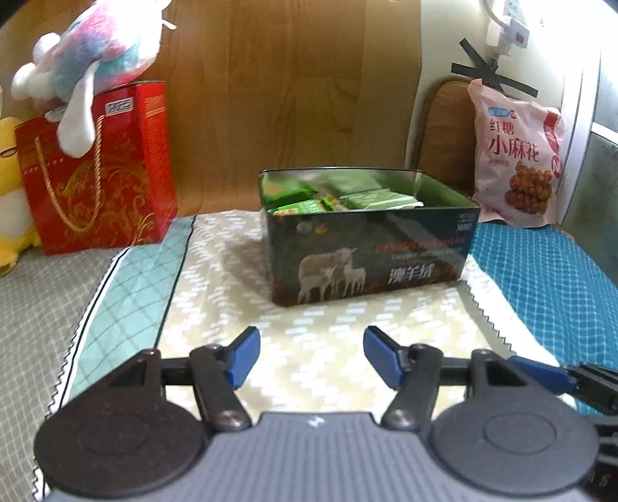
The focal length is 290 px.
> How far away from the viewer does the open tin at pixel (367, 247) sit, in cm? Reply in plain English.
In camera coordinates, the open tin at pixel (367, 247) has a depth of 22.0 cm.
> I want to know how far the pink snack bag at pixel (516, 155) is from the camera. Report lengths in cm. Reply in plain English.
The distance from the camera to the pink snack bag at pixel (516, 155) is 33.4 cm.
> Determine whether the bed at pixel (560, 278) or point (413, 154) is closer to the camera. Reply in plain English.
Comparing the bed at pixel (560, 278) with point (413, 154), the nearer to the camera is the bed at pixel (560, 278).
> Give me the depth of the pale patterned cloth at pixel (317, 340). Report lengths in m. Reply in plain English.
The z-distance from the camera to the pale patterned cloth at pixel (317, 340) is 0.204 m.
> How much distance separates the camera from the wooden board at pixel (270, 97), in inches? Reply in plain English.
The wooden board at pixel (270, 97) appears at a camera distance of 12.9 in.
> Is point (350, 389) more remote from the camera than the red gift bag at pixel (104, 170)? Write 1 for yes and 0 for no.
0
